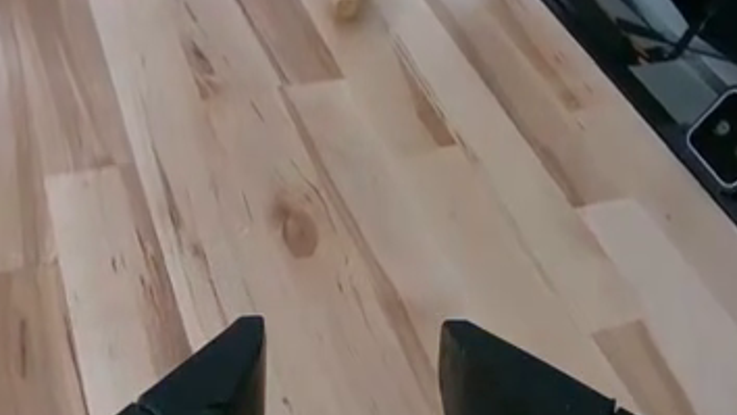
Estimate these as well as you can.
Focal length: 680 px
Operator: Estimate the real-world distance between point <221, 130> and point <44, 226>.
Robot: ~0.106m
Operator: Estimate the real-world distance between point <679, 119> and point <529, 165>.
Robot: ~0.119m
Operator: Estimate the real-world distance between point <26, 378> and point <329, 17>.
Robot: ~0.295m
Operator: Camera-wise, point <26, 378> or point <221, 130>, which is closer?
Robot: Point <26, 378>
